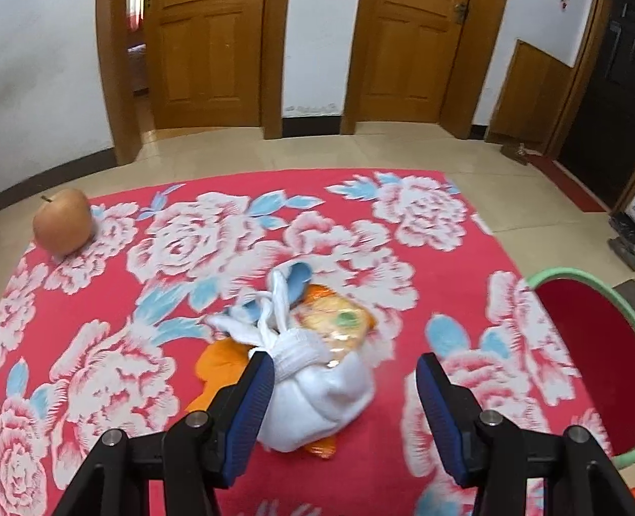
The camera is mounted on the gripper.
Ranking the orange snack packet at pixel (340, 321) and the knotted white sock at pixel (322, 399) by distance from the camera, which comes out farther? orange snack packet
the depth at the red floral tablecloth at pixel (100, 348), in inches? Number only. 7.3
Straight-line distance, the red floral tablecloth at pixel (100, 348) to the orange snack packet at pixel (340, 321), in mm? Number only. 181
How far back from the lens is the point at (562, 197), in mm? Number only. 1589
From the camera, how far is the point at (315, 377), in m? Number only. 0.124
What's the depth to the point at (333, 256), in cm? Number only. 26.0
